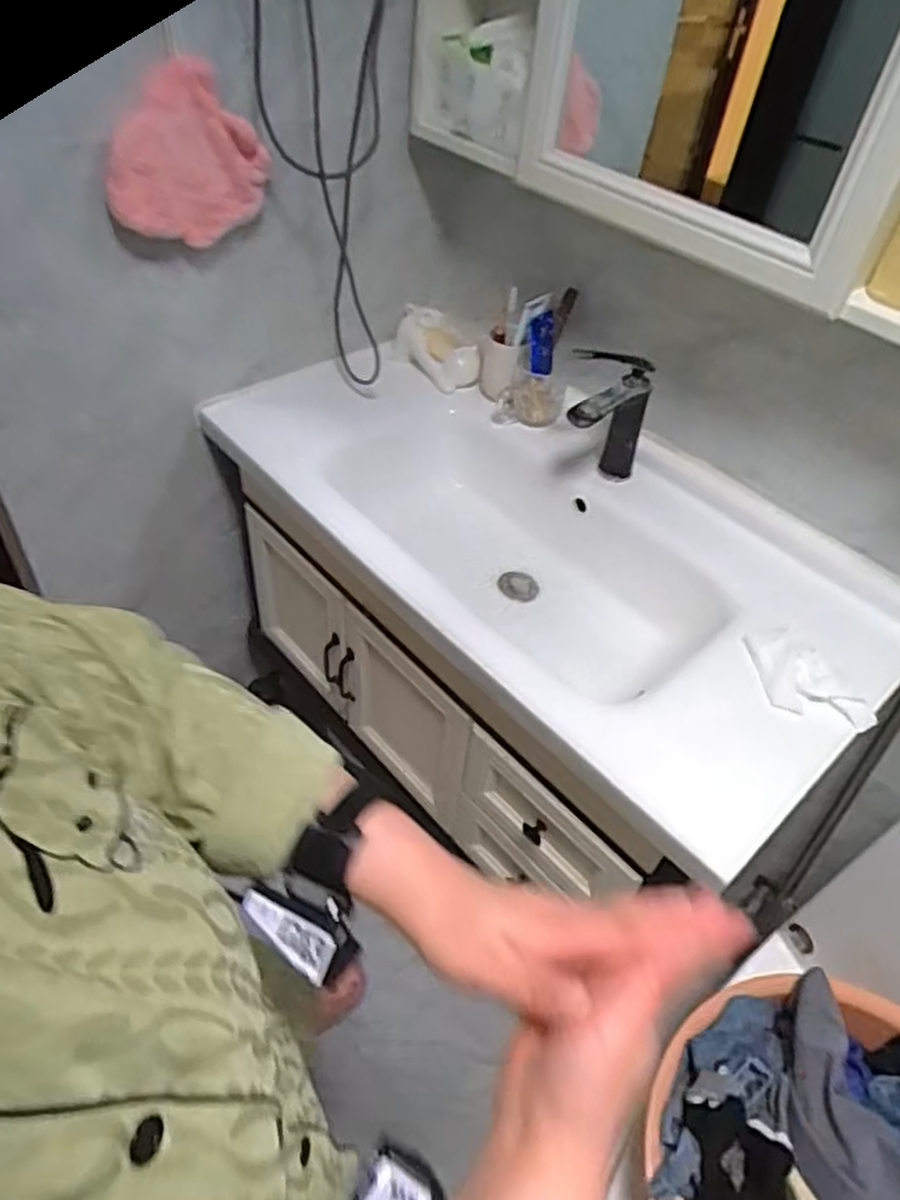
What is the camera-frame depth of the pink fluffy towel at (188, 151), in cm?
83.8
